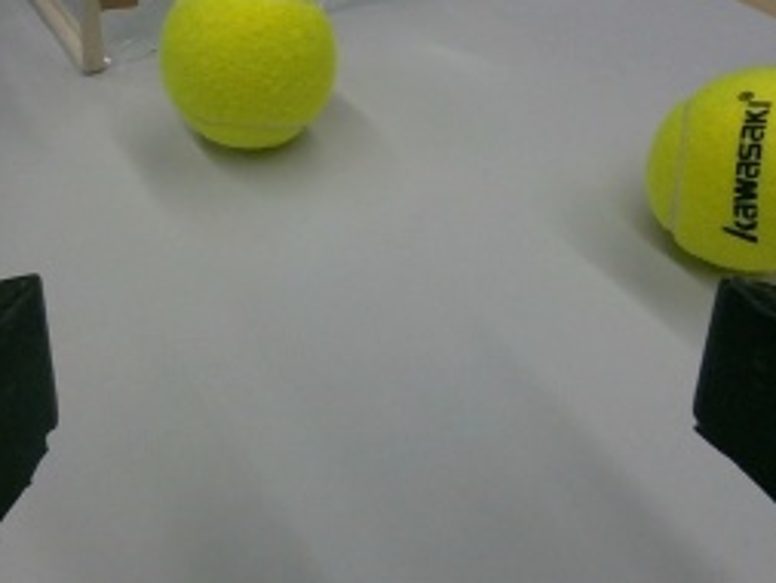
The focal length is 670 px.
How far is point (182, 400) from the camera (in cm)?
19.2
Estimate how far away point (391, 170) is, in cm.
26.6
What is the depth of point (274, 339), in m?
0.208
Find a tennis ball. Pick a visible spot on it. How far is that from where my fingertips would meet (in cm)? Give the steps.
Where the fingertips would meet: pixel (370, 295), depth ≈ 11.2 cm
Tennis ball: pixel (768, 158), depth ≈ 19.3 cm
Ahead = object depth - fingertip depth = 19.3 - 11.2 = 8.1 cm
Right of the fingertips ≈ 12.2 cm
Down from the fingertips ≈ -3.5 cm
Total distance = √(ahead² + right² + down²) = √(8.1² + 12.2² + (-3.5)²) = 15.1 cm
